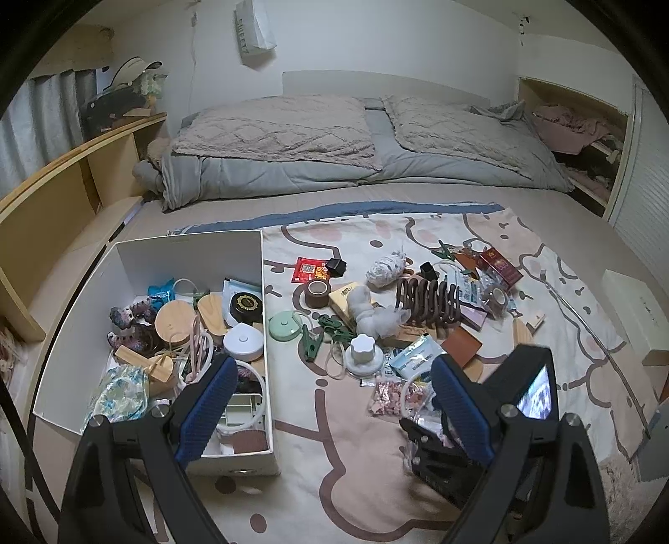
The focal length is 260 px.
1. How far off is pixel (343, 360) from whoever took this picture? (Unit: cm) Format: JSON
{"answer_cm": 31.9}
2. How much farther away does pixel (340, 217) sit than pixel (451, 489)? (Unit: cm) Format: JSON
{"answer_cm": 41.1}
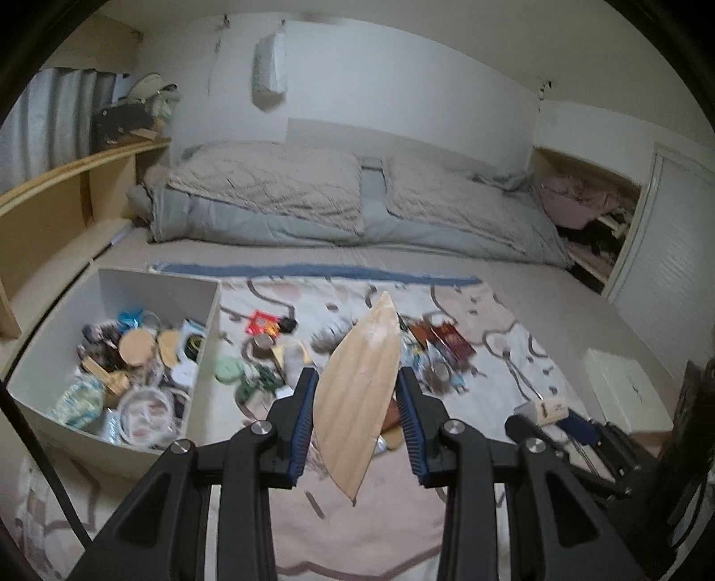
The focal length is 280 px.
3. How far off is pixel (163, 372) from whoever took this picture? (Unit: cm) Format: JSON
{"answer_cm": 30.6}
4. How much farther away does pixel (350, 537) sit than pixel (168, 465)? (Unit: cm) Format: JSON
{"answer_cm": 16.6}
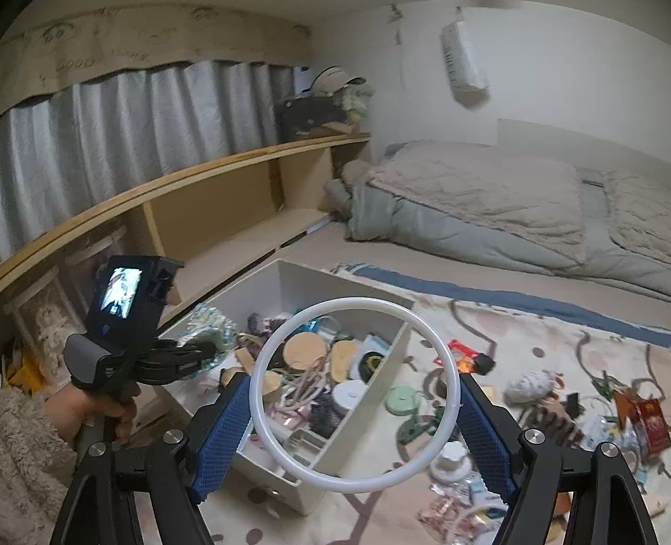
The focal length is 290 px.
5. How far off is pixel (446, 303) from whoever took this picture? (Unit: cm) Format: JSON
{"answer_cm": 53.5}
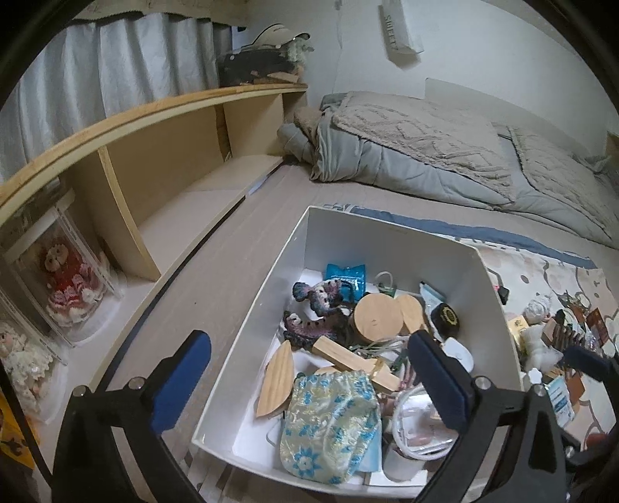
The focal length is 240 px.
6. How far off is pixel (257, 94) from whoever took this picture? (Unit: cm) Format: JSON
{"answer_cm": 54.0}
